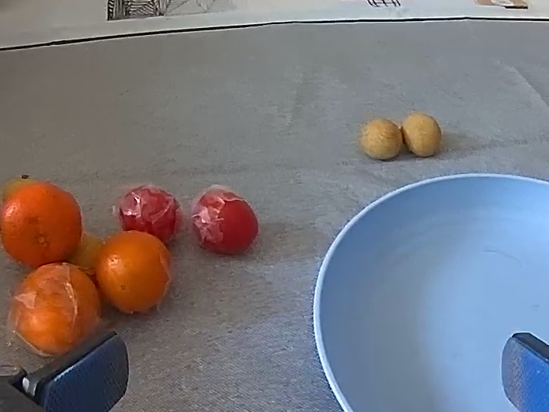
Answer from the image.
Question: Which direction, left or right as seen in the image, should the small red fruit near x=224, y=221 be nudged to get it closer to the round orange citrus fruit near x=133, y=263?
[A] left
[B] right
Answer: [A] left

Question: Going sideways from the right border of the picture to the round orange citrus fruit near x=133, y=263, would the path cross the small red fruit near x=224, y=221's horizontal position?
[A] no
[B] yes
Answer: [B] yes

